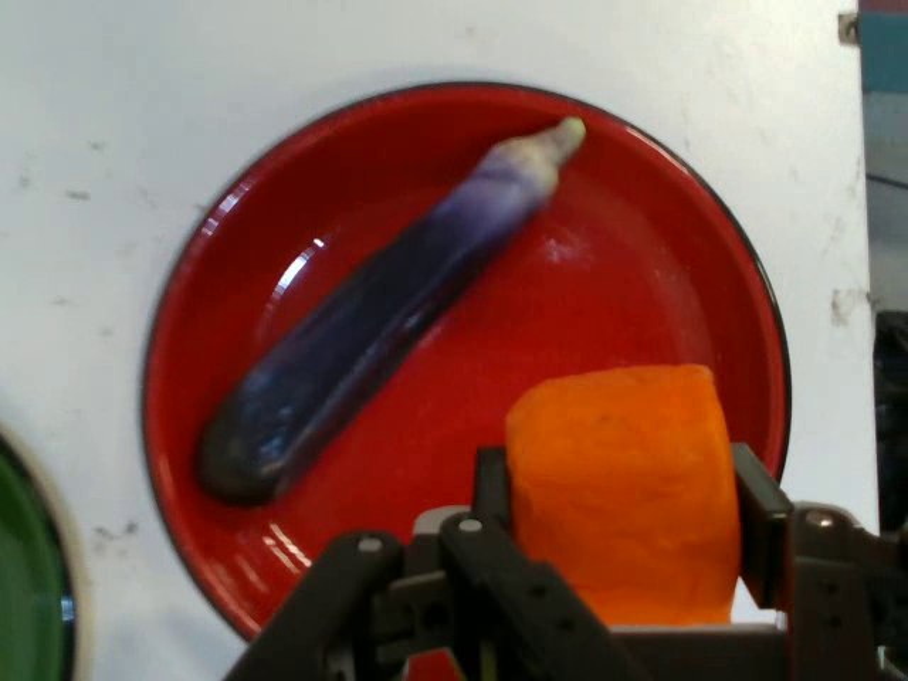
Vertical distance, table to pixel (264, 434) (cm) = 4
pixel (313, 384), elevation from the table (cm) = 4
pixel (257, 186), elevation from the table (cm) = 4
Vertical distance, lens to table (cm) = 35
